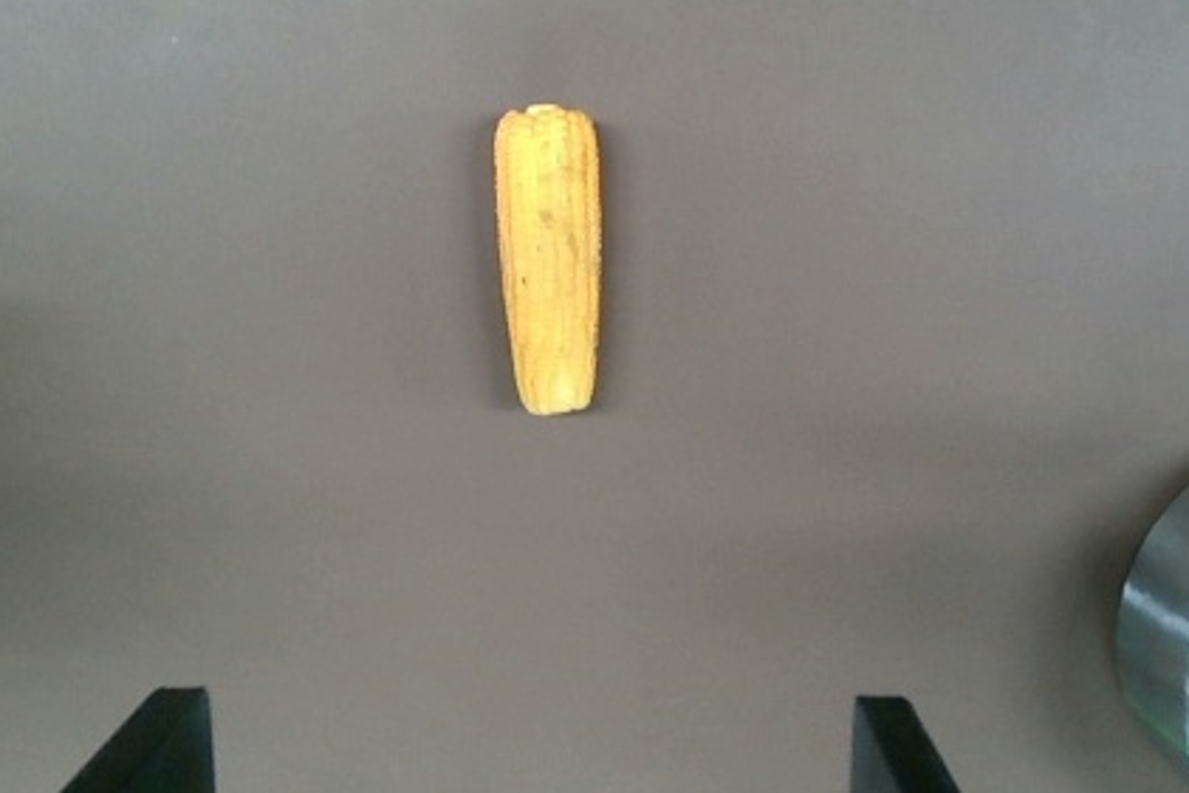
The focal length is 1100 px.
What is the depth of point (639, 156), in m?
0.572
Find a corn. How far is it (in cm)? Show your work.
Pixel: (549, 261)
Opposite edges: (547, 105), (547, 416)
Span in pixels = 416 - 105 = 311 px
True span ≈ 15.3 cm
Distance from the camera = focal length × true span / span in pixels = 1100 × 15.3 / 311 = 54.1 cm
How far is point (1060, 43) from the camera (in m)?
0.566
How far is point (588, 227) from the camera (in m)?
0.538
